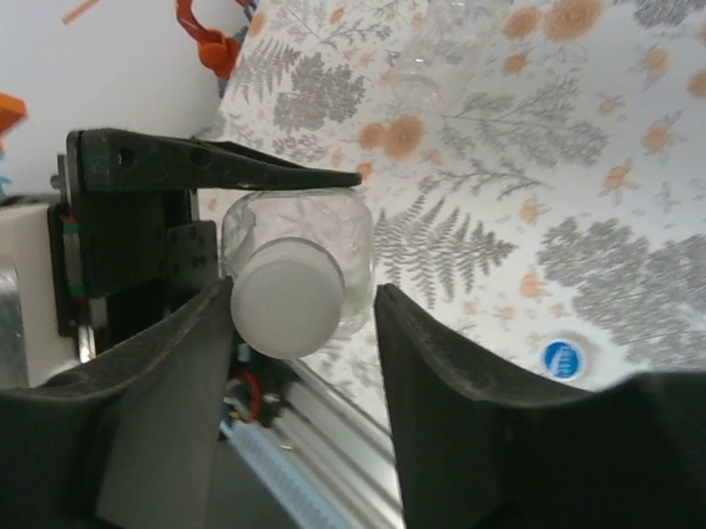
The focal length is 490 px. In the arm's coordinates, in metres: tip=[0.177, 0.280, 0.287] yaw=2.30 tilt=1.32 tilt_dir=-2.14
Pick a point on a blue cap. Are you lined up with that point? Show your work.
Blue cap: at (565, 357)
Spot straight below the gripper: (303, 290)
Error right in the image ≈ -0.017 m (as if seen from straight overhead; perspective puts the point's pixel right of the landing spot)
Error up in the image ≈ -0.005 m
Image right, in the arm's axes = (cos(yaw), sin(yaw)) = (cos(2.30), sin(2.30)) = (-0.666, 0.746)
Image up, in the arm's axes = (-sin(yaw), cos(yaw)) = (-0.746, -0.666)
Move = error right * image right + error up * image up = -0.017 * (-0.666, 0.746) + (-0.005) * (-0.746, -0.666) = (0.015, -0.009) m
Target = tip + move = (0.177, 0.280) + (0.015, -0.009) = (0.192, 0.271) m
Length of the move = sqrt(0.015^2 + (-0.009)^2) = 0.017 m
Lined up (within 0.02 m)? 0.017 < 0.02, so yes
